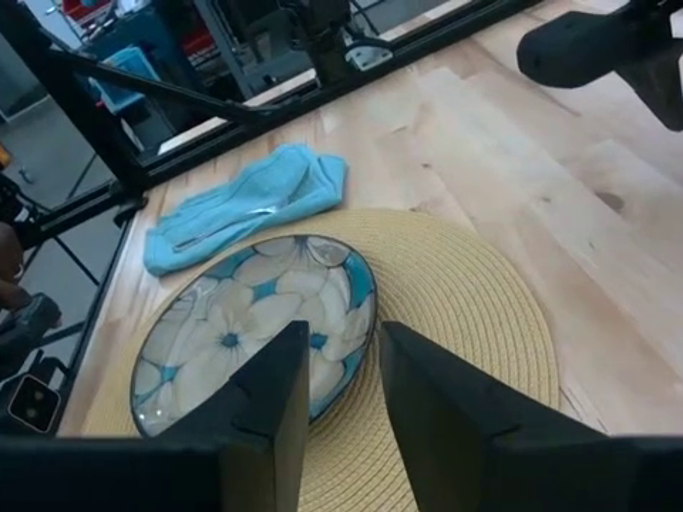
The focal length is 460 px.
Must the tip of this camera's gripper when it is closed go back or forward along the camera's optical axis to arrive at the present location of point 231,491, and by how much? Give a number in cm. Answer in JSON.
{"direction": "back", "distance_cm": 7.5}

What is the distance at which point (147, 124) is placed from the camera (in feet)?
8.716

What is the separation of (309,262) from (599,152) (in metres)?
0.256

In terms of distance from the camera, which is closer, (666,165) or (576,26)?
(576,26)

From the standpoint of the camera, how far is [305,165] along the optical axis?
518 millimetres

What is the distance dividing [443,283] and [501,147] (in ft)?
0.581

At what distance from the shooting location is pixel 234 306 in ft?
1.346

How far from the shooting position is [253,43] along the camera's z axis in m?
3.006

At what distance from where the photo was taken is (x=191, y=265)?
510 millimetres

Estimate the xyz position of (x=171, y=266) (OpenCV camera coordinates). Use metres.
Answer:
(-0.194, 0.012, 0.510)

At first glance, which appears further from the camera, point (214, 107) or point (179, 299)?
point (214, 107)

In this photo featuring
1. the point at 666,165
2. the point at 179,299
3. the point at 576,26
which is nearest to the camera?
the point at 576,26

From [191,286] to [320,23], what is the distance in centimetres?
40.4

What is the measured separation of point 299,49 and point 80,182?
10.097ft

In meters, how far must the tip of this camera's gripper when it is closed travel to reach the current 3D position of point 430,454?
0.037

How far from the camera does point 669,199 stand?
337mm

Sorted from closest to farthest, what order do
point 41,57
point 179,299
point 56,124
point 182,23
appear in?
point 179,299, point 41,57, point 182,23, point 56,124

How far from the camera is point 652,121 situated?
401mm

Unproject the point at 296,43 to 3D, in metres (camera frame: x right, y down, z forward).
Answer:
(-0.065, -0.302, 0.652)

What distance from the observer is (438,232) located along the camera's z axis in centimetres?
39.6

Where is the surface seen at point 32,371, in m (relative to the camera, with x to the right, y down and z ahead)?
(-0.289, 0.108, 0.401)

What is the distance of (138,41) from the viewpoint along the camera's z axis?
2.291 metres

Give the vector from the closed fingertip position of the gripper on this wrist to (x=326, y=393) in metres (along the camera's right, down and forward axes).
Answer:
(-0.011, 0.068, 0.186)

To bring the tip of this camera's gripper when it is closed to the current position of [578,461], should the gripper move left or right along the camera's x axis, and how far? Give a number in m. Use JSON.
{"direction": "right", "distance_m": 0.021}

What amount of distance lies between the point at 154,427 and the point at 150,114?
2.688m

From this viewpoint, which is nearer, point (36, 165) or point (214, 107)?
point (214, 107)

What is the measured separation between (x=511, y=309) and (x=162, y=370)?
0.274m
